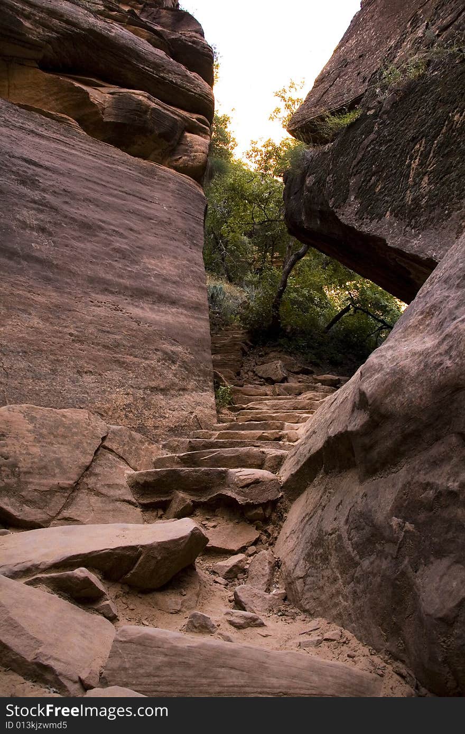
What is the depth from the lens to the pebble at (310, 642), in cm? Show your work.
Edges: (298, 645), (322, 640)
Actual size across the view ≈ 11.5 cm
Size in pixels = √((322 − 298)² + (645 − 640)²) = 25 px
Focal length ≈ 580 px
Distance from the camera = focal length × actual size / size in pixels = 580 × 11.5 / 25 = 266.8 cm
